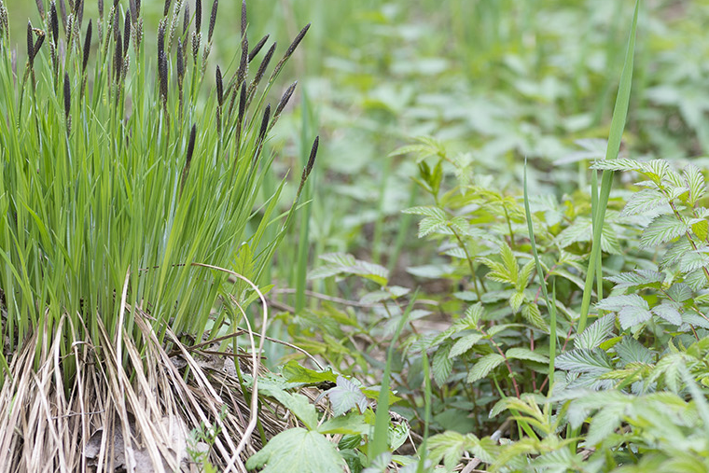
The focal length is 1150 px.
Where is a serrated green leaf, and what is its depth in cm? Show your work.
Position in the image: (297, 464)
Endpoints: (251, 469), (342, 457)
Apparent span = √((342 - 251)² + (469 - 457)²) = 92 px
Physical span ≈ 5.1 cm
Distance from the camera = focal length · physical span / apparent span = 1150 · 5.1 / 92 = 63.8 cm
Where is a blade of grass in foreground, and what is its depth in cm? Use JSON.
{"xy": [610, 154], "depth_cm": 71.6}
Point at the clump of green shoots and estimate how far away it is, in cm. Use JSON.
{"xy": [48, 170], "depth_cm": 69.5}
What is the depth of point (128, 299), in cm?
71.9
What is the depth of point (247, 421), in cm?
72.2
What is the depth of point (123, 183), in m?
0.685
